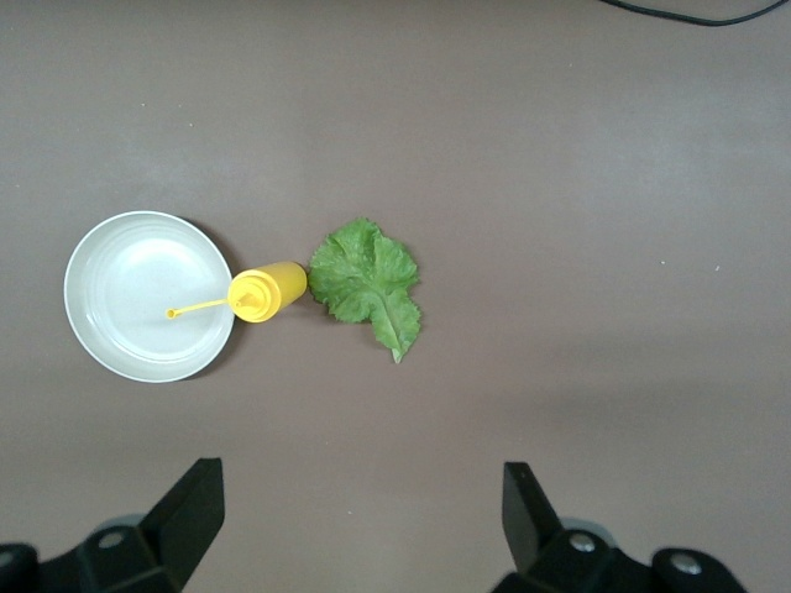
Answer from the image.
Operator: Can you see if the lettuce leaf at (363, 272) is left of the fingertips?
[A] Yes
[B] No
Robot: A
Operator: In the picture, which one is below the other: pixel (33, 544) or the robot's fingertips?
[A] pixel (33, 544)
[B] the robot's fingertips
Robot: A
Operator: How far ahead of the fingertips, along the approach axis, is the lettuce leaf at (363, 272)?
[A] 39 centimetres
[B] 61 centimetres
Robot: A
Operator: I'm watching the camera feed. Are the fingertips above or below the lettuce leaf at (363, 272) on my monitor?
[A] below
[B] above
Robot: A
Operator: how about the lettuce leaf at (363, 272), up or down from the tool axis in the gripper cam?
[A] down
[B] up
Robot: B
